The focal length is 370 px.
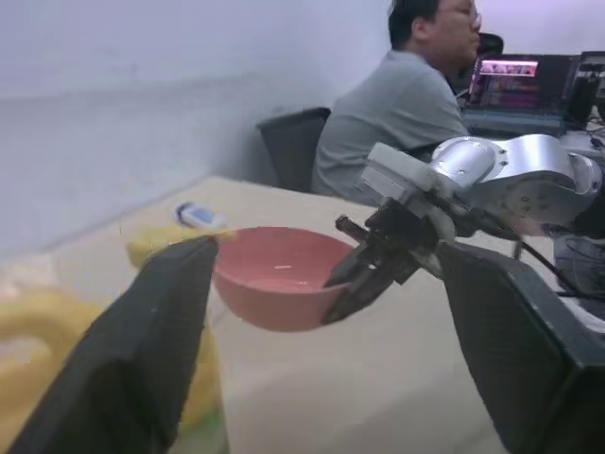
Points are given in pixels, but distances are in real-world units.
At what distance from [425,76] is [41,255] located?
89.3 cm

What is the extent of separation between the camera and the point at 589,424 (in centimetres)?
6.0

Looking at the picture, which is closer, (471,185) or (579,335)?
(579,335)

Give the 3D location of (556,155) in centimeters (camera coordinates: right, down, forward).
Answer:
(18.8, -5.4, 27.4)

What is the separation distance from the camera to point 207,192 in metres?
0.881

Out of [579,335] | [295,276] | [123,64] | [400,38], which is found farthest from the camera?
[400,38]

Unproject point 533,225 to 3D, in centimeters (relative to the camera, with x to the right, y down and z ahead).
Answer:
(18.7, -0.2, 30.0)

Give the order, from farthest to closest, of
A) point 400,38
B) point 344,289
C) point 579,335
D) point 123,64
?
point 400,38 > point 123,64 > point 344,289 > point 579,335

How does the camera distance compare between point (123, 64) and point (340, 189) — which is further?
point (340, 189)

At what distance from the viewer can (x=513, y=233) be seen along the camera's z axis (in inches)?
12.10

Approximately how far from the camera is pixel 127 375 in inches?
2.52

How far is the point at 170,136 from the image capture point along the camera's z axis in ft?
2.626

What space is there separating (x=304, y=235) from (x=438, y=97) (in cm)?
71.0

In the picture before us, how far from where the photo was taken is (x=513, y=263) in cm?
7.5

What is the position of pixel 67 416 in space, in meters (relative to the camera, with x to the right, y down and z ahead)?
(-0.036, 0.029, 0.056)

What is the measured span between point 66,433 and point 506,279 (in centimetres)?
7.9

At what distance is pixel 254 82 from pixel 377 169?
774 millimetres

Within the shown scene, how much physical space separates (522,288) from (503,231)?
0.266 metres

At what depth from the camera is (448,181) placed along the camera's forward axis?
0.272m

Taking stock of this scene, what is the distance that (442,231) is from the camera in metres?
0.273

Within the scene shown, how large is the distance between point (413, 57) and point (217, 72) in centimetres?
48.6

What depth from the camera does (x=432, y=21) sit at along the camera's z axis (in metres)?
0.921

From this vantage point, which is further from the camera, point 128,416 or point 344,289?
point 344,289
